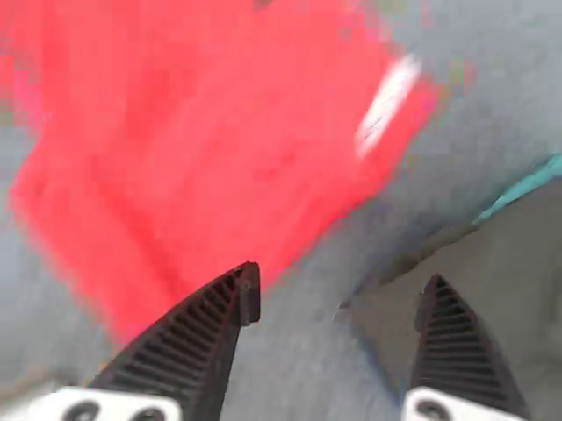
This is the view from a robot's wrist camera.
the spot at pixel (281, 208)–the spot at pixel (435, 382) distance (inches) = 6.1
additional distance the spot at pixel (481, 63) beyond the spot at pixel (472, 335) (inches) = 5.2
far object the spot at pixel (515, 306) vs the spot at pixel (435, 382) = spot at pixel (515, 306)
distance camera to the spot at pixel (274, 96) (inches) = 8.4
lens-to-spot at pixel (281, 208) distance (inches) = 9.0
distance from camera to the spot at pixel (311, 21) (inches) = 8.2
